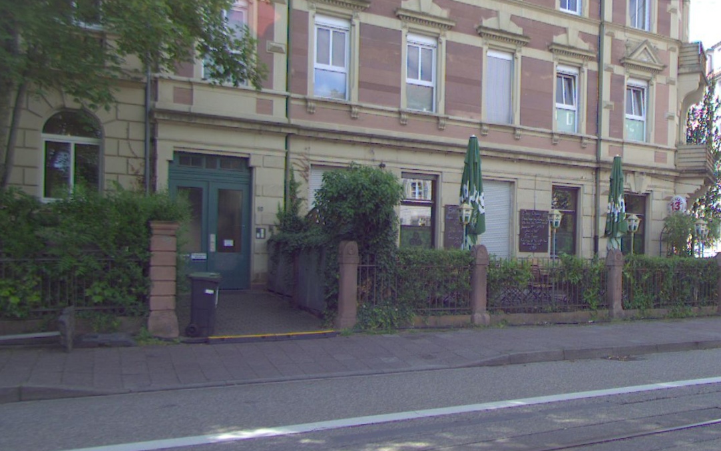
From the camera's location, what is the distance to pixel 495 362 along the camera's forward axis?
9092 millimetres

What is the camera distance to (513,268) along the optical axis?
12.6 meters

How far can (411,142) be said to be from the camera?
59.8 feet

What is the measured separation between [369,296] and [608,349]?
4.21 metres

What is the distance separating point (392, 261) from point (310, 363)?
10.8ft

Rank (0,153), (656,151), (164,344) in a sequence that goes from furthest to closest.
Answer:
(656,151), (0,153), (164,344)

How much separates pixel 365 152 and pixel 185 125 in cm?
450

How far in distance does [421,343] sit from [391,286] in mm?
1938

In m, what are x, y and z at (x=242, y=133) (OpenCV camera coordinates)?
(-2.77, -2.12, 16.65)

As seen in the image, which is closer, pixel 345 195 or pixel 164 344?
pixel 164 344

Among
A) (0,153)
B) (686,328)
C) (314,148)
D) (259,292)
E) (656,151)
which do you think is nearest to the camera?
(0,153)

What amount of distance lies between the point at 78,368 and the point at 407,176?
1203 centimetres

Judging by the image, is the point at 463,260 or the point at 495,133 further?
the point at 495,133

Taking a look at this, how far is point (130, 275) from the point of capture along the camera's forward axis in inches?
404

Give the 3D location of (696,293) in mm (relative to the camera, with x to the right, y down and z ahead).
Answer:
(8272, 1593, 15075)

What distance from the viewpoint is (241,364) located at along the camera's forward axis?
877 cm

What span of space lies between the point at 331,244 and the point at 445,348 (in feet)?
10.00

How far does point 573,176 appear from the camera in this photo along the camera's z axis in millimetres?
20452

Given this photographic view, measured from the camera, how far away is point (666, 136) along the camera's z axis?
21.8m

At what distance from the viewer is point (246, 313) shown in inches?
502

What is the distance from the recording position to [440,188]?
18.7 meters

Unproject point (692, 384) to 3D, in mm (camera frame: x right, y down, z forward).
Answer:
(3836, 1762, 7039)
